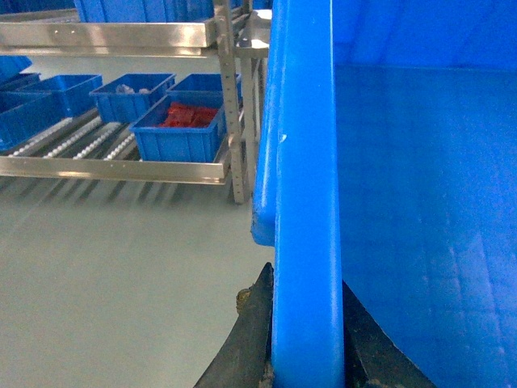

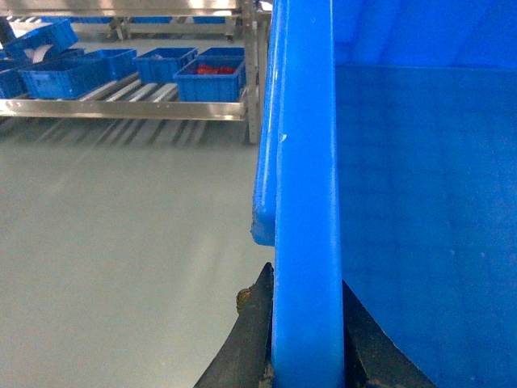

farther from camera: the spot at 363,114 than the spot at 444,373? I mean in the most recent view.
yes
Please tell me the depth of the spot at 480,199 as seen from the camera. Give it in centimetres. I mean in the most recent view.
It's about 25.0 centimetres away.
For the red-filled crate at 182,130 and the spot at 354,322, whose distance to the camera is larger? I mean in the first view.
It's the red-filled crate at 182,130.
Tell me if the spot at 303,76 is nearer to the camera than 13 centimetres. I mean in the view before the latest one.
yes
